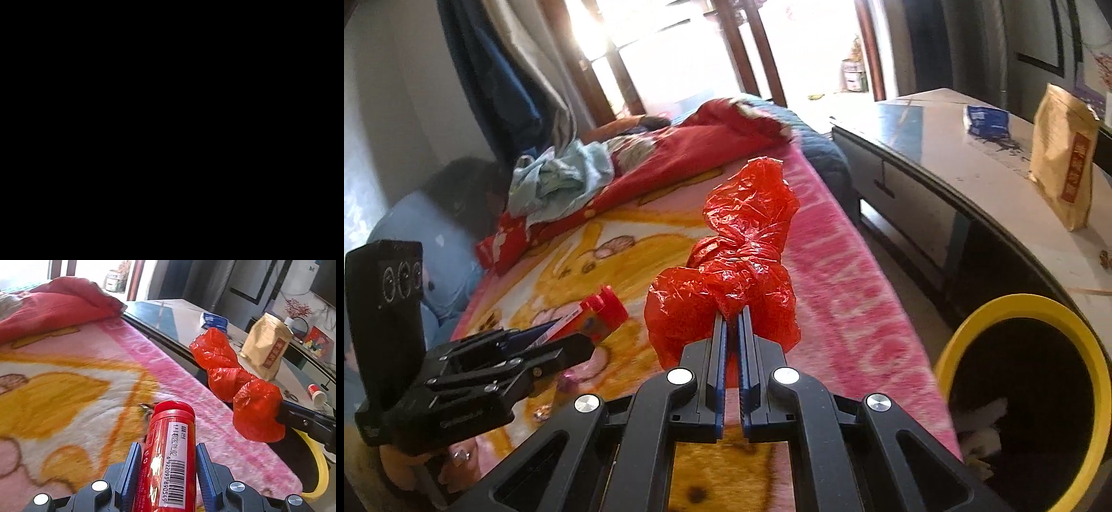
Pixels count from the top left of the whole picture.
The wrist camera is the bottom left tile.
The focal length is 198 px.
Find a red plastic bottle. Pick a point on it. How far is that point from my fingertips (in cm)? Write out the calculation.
Where the fingertips would meet: at (168, 451), depth ≈ 13.1 cm
Red plastic bottle: at (167, 472), depth ≈ 9.7 cm
Ahead = object depth - fingertip depth = 9.7 - 13.1 = -3.4 cm
Right of the fingertips ≈ 0.0 cm
Down from the fingertips ≈ 0.2 cm
Distance = √(ahead² + right² + down²) = √((-3.4)² + 0.0² + 0.2²) = 3.4 cm
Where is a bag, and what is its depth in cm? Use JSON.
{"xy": [234, 379], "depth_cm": 17.5}
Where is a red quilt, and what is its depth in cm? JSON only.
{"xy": [48, 308], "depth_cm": 35.6}
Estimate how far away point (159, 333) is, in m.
0.83
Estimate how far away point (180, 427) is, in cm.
12.3
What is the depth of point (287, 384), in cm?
83.3
